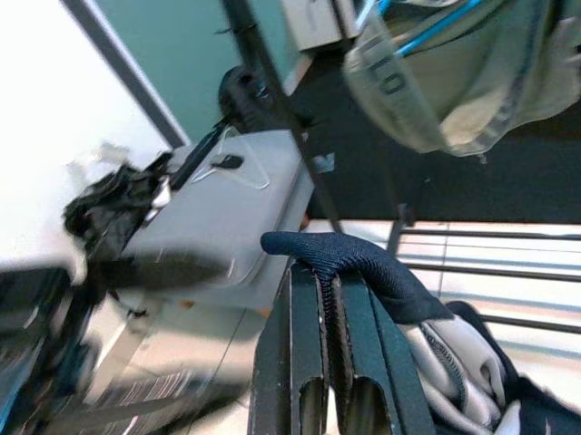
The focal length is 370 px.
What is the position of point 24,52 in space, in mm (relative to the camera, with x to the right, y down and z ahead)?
(-657, -395, 905)

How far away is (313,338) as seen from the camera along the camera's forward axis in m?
0.071

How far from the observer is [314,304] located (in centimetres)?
7.9

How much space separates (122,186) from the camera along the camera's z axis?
988mm

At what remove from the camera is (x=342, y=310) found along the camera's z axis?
0.257ft

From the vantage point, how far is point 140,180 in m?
1.022

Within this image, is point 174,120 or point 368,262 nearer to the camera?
point 368,262

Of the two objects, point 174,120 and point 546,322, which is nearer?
point 546,322

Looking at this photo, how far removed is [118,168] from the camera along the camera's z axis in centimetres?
103.4

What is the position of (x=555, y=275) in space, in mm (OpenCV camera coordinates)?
(560, 134, 780)

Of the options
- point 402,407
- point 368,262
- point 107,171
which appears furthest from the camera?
point 107,171

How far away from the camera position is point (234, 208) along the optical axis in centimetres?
92.5

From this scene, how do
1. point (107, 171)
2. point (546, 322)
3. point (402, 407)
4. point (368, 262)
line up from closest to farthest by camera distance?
1. point (402, 407)
2. point (368, 262)
3. point (546, 322)
4. point (107, 171)

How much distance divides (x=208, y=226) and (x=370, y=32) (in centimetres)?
69.1

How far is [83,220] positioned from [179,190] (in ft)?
0.840

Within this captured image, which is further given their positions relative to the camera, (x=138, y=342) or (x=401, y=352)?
(x=138, y=342)

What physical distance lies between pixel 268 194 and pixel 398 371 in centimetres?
84.9

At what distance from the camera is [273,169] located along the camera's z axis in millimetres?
965

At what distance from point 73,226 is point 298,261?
104.9 centimetres

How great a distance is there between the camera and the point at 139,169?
1.091m

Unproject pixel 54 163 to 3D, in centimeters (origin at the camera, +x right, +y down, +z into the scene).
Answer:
(-62.8, -12.9, 97.3)

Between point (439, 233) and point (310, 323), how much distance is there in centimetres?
104.4

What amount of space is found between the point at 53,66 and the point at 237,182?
566 millimetres
